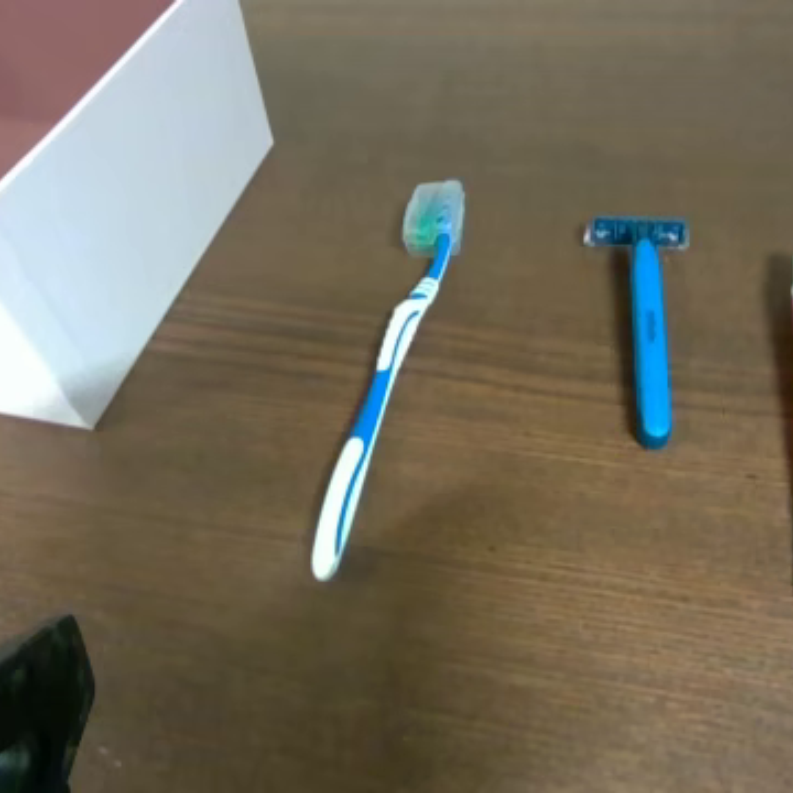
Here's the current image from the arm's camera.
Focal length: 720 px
1. what in-plane offset gets the end effector aligned with the blue razor seen at x=642, y=232 in the wrist cam view
right: 8.9cm, up: 0.7cm
2. Is the toothbrush seen at x=435, y=201 positioned less than 60cm from the arm's fingertips? Write 1 for yes and 0 for no.
1
3. How far is the blue razor seen at x=642, y=232 from me, looking through this camera?
30.8cm
